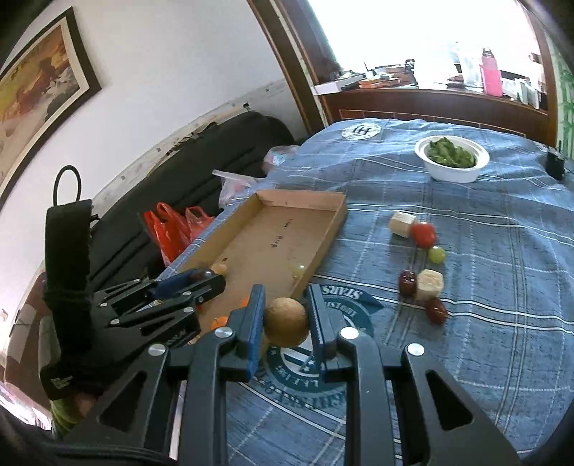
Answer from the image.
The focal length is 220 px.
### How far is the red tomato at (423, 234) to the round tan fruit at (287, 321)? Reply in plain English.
Straight-line distance, the red tomato at (423, 234) to the round tan fruit at (287, 321): 22.2 centimeters.

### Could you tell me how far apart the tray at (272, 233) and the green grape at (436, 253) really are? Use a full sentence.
In the real scene, the tray at (272, 233) and the green grape at (436, 253) are separated by 25.9 centimeters, point to point.

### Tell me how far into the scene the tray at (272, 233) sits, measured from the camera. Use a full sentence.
The tray at (272, 233) appears at a camera distance of 37.9 centimeters.

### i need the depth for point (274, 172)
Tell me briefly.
Along the camera's viewing axis, point (274, 172) is 56.0 centimeters out.

